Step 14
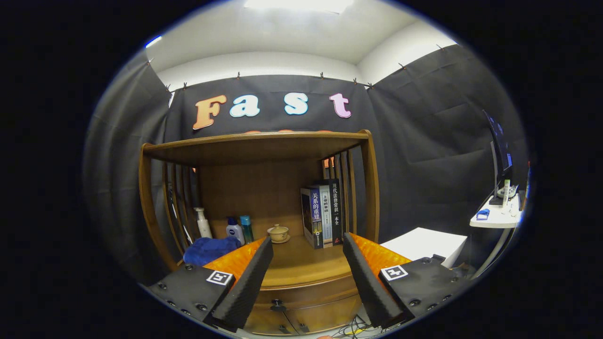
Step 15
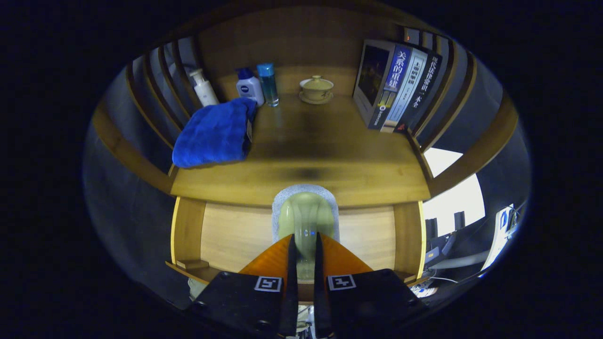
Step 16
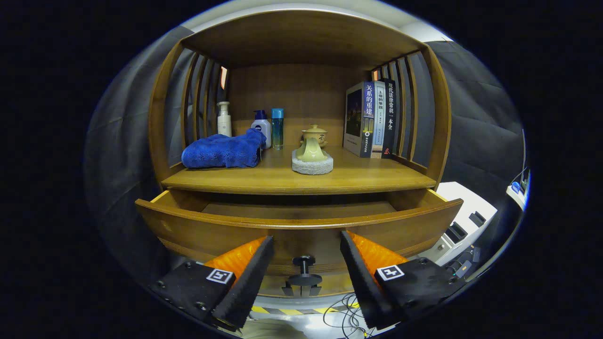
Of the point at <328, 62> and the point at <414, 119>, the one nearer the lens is the point at <414, 119>.
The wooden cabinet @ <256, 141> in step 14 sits 30cm from the camera.
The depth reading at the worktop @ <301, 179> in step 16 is 23cm.
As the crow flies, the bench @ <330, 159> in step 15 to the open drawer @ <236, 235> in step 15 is 28cm.
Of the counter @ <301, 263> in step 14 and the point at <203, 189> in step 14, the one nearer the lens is the counter @ <301, 263> in step 14.
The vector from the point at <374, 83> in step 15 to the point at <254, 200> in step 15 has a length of 33cm.
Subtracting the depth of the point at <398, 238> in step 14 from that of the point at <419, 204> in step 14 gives 29cm.
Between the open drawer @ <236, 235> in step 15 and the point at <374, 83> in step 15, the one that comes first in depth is the point at <374, 83> in step 15.
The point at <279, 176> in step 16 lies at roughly 24cm from the camera.
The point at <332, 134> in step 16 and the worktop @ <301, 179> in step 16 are 35cm apart.
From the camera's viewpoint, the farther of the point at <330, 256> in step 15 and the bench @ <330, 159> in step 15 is the bench @ <330, 159> in step 15.
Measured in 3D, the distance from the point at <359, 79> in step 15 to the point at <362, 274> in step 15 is 43cm.
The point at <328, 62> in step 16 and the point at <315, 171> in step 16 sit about 47cm from each other.
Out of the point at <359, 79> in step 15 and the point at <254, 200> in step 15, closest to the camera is the point at <254, 200> in step 15.
